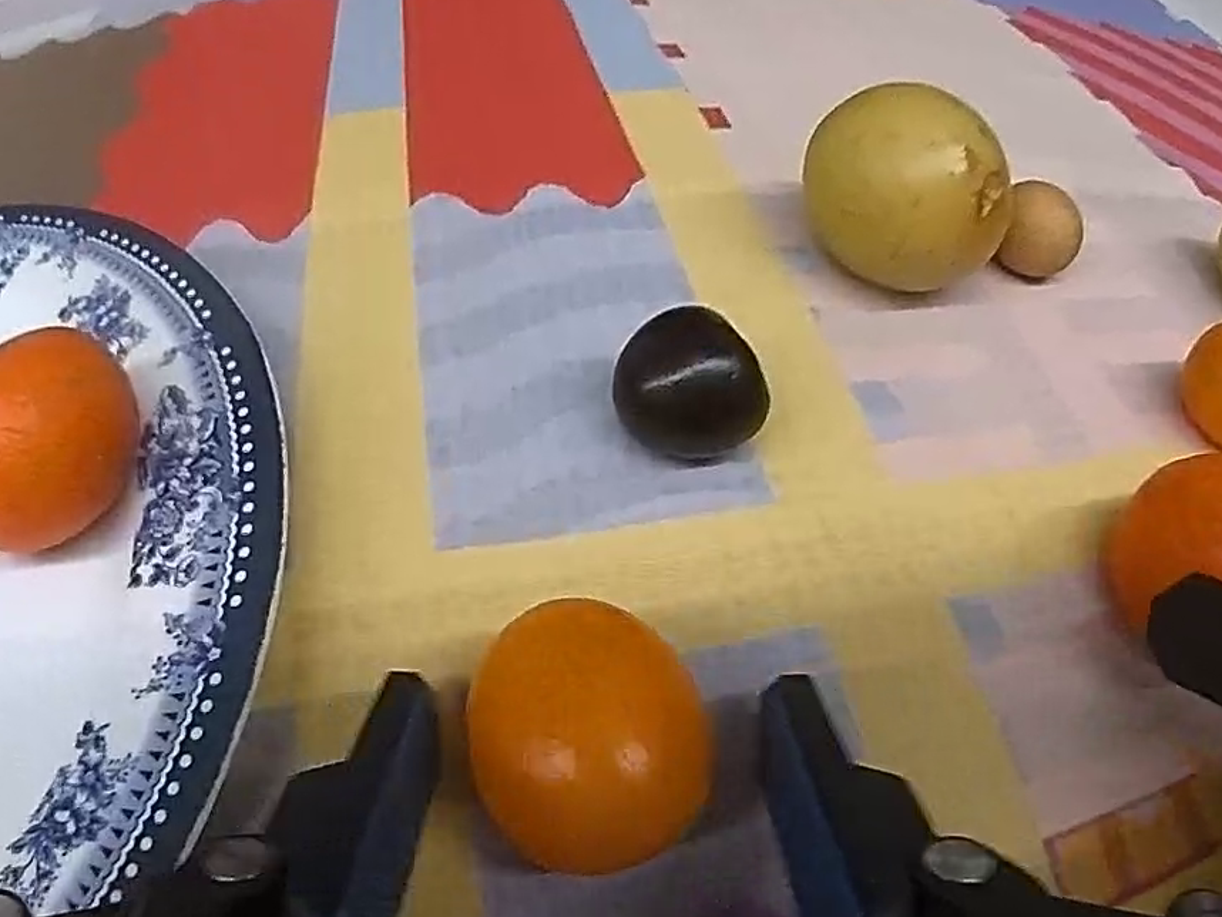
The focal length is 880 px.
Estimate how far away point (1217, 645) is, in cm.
10.4
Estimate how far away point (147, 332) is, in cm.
15.8
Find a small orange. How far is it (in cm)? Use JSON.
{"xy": [587, 724], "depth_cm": 10.0}
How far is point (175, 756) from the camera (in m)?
0.104
